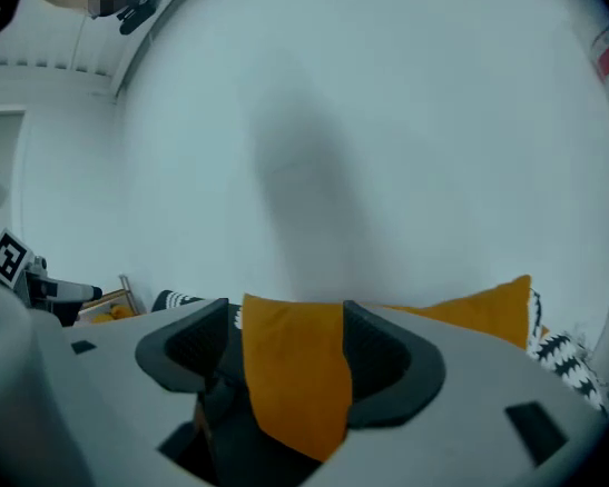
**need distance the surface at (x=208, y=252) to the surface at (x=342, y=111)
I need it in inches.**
22.4 inches

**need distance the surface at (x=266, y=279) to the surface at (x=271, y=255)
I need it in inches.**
3.0 inches

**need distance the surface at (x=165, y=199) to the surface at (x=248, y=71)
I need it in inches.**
24.9 inches

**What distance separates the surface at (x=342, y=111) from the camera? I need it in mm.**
275 millimetres

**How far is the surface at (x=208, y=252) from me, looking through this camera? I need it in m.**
0.529 metres

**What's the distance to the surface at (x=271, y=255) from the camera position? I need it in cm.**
42.1 centimetres

